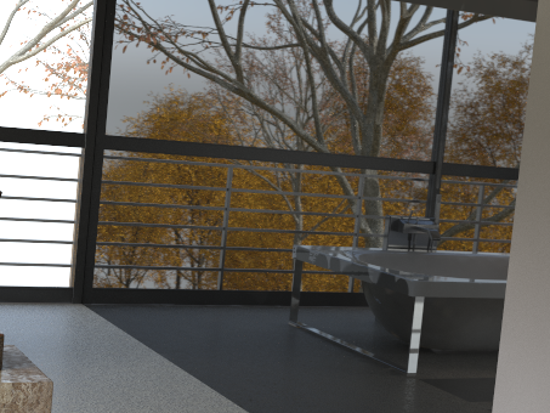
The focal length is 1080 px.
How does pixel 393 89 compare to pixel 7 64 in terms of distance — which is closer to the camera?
pixel 393 89

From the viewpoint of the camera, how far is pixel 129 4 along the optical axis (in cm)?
628

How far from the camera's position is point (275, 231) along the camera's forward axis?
451 cm

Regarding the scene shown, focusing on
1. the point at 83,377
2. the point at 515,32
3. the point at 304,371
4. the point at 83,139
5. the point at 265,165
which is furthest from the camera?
the point at 83,139

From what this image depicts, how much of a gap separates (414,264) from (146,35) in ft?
9.50

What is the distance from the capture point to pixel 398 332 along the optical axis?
3.68 m

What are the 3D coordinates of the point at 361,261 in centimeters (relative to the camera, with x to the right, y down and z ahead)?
(31, 20, 391)

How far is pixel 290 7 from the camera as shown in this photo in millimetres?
4486

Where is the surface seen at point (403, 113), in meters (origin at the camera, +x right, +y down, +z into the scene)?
(0.44, -0.32, 3.72)

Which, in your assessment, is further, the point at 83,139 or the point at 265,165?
the point at 83,139

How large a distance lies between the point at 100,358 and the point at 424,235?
7.68ft

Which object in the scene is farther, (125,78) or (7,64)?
(7,64)

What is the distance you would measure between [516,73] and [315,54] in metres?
1.22

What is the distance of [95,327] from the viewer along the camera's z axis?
20.1ft

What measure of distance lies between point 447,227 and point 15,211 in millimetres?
5432

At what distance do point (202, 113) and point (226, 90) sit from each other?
287 millimetres

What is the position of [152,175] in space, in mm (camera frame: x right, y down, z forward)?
(-665, -168, 5804)

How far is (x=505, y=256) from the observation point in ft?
10.5

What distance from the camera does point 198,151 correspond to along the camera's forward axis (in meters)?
5.26

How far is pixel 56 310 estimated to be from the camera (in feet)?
21.3

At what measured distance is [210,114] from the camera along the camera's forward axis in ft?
16.9

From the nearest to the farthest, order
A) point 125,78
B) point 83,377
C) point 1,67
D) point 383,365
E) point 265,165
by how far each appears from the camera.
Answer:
1. point 383,365
2. point 265,165
3. point 83,377
4. point 125,78
5. point 1,67

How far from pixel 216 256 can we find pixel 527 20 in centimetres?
223
